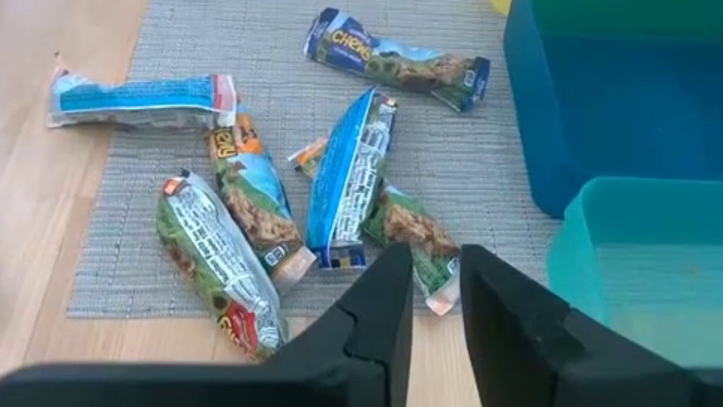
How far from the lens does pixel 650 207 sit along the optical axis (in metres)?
0.26

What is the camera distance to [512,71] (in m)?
0.35

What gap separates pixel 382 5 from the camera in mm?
391

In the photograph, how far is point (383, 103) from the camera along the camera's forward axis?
1.034 feet

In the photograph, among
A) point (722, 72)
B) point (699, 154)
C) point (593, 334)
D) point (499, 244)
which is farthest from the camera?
point (722, 72)

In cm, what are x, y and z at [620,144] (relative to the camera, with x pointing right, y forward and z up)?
(18.5, 33.7, 4.2)

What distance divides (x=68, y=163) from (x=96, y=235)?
0.185 ft

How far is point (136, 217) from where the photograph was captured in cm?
29.4

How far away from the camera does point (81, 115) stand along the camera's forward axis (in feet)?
1.01

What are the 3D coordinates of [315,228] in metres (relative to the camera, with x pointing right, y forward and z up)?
(-0.025, 0.271, -0.013)

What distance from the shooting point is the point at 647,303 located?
0.925 feet

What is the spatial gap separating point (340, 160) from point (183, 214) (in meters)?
0.09

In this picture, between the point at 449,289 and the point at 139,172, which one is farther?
the point at 139,172

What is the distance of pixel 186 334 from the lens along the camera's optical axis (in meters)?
0.27

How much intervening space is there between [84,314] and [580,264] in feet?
0.85

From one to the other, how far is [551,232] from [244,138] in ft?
0.65

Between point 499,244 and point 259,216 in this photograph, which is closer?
point 259,216

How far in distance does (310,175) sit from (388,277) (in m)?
0.22

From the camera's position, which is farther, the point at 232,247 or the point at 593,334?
the point at 232,247

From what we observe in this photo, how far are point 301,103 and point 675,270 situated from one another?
10.45 inches

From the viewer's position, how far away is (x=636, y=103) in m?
0.35

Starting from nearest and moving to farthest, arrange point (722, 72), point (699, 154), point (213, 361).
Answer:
1. point (213, 361)
2. point (699, 154)
3. point (722, 72)

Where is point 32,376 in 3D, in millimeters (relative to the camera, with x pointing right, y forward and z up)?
(-24, 37, -12)
